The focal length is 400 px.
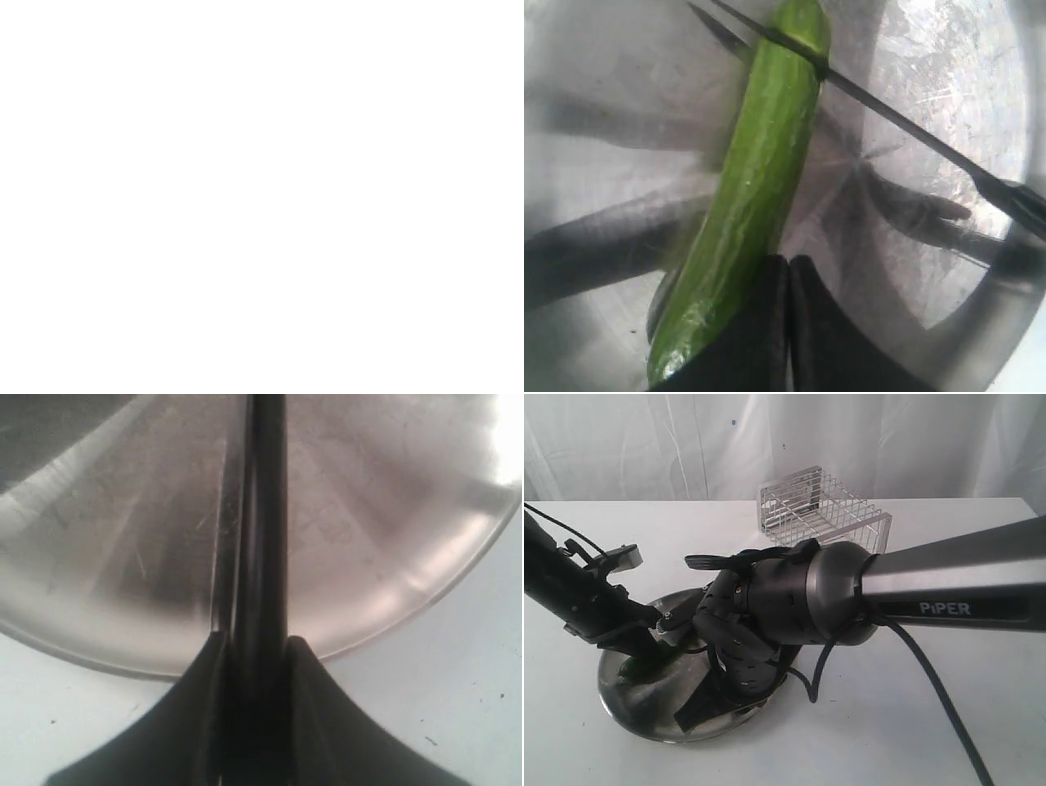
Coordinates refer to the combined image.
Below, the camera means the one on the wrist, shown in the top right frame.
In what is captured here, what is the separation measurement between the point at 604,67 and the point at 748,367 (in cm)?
8.8

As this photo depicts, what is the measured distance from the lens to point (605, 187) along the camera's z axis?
11.5cm

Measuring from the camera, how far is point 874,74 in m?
0.152

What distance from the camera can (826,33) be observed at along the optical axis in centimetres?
12.5

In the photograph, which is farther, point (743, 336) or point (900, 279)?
point (900, 279)

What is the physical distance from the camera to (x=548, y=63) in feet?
0.342

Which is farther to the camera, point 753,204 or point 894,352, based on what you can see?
point 894,352

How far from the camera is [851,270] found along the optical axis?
0.518ft

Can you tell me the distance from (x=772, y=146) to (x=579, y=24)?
6.0 cm

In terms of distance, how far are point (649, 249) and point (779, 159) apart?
0.161 feet

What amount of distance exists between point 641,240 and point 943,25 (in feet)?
0.457

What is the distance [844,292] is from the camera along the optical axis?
6.20 inches

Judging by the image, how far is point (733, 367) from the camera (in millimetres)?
65

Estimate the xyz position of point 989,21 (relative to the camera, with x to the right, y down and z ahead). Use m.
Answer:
(0.087, -0.066, 0.172)

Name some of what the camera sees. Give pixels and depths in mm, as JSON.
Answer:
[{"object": "vegetable", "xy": [752, 197], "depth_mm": 110}, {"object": "plate", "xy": [931, 74], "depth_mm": 163}, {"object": "knife", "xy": [914, 130], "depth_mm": 164}]

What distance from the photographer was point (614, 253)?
11.9 cm

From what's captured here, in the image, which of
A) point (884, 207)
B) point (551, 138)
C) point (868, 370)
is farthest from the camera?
point (884, 207)

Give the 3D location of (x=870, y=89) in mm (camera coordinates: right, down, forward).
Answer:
(33, -33, 152)
